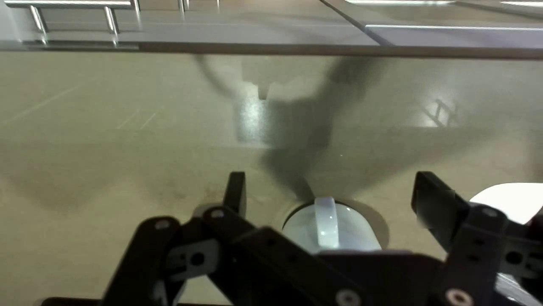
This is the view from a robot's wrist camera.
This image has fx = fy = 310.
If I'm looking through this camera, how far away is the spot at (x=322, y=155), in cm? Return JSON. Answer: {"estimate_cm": 23.8}
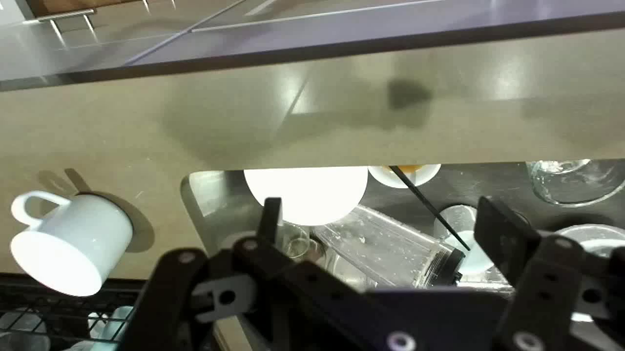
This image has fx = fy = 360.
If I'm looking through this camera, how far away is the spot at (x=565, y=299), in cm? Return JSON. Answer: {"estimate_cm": 8.4}
